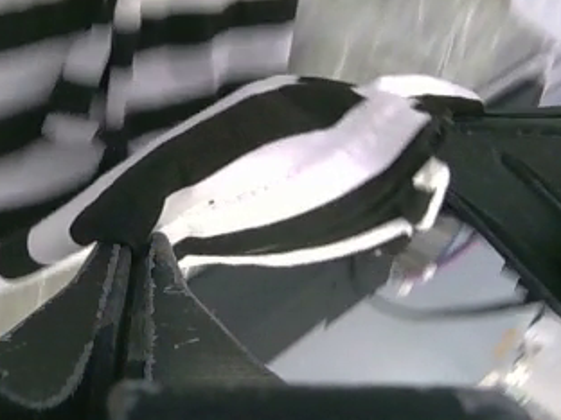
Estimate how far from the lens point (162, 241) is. 134 mm.
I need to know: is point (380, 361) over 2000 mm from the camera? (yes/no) No.
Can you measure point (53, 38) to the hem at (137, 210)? 92 mm.
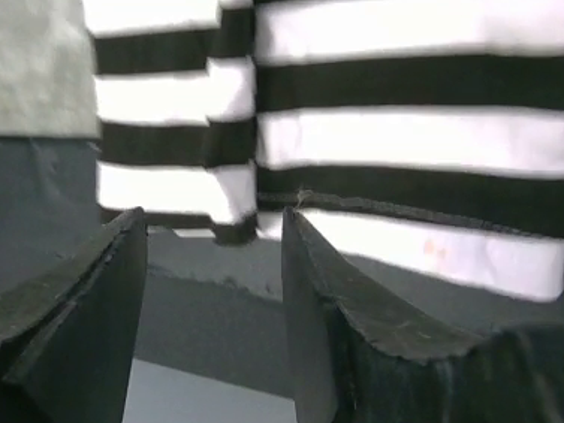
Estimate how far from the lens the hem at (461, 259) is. 196 mm.
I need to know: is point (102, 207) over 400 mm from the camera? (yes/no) No.
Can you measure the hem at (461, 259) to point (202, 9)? 128 mm.
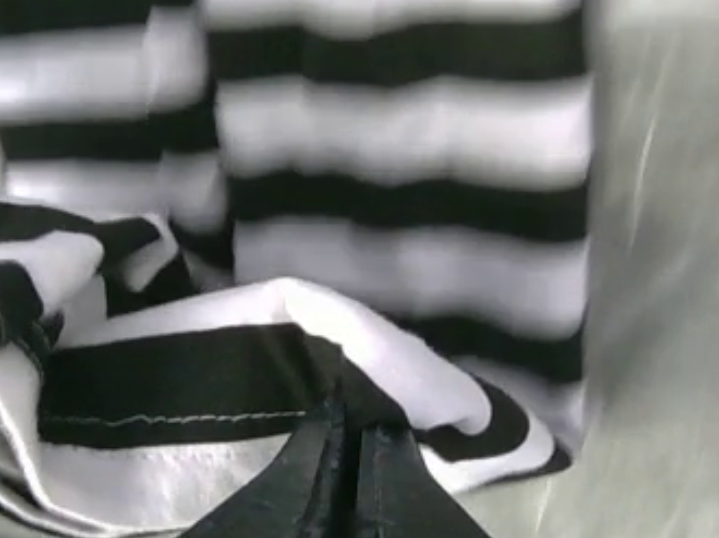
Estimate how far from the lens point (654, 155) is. 192 mm.
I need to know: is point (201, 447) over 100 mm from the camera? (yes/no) Yes.
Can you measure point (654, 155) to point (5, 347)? 142 mm.
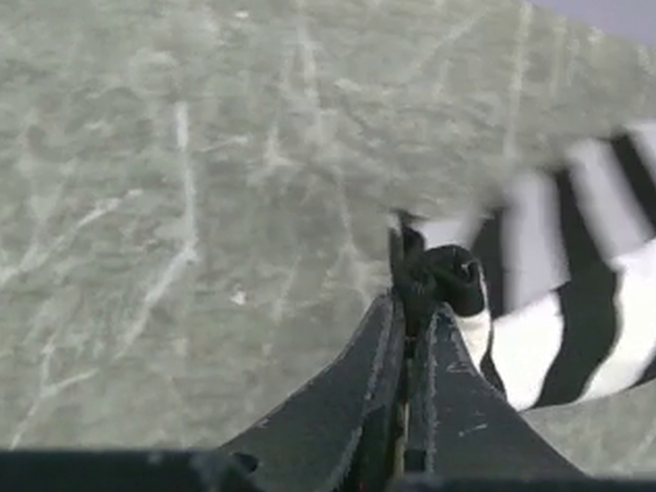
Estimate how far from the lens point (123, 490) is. 35 mm.
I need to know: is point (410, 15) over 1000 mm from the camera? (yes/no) No.
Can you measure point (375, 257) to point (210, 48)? 177 mm.
